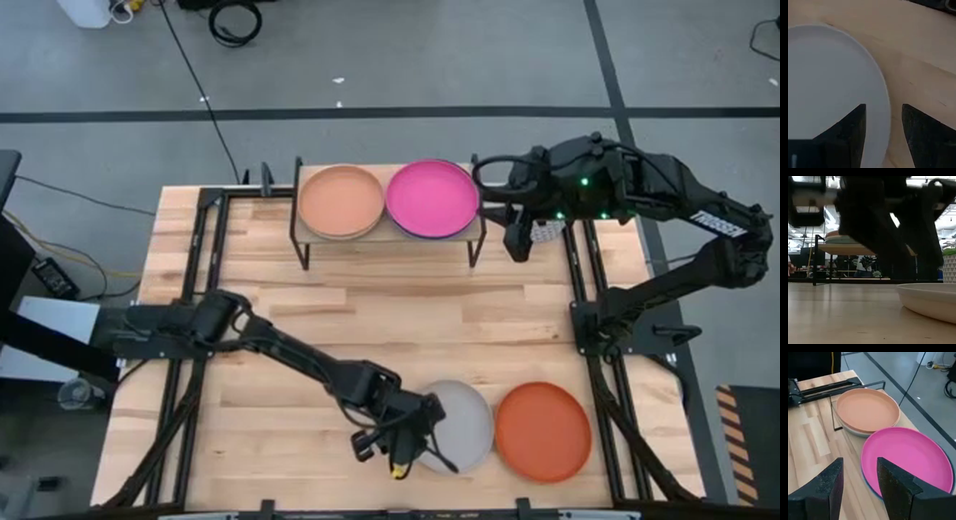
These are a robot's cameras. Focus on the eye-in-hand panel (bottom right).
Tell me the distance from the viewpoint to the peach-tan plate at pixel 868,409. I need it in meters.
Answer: 0.489 meters
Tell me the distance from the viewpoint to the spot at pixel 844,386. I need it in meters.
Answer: 0.789 meters
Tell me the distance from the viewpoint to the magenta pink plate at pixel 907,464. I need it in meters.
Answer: 0.362 meters
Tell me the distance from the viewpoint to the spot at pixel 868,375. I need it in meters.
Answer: 2.416 meters
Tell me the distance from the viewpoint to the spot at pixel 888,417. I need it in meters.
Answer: 0.474 meters
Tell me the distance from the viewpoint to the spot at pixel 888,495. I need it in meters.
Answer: 0.087 meters
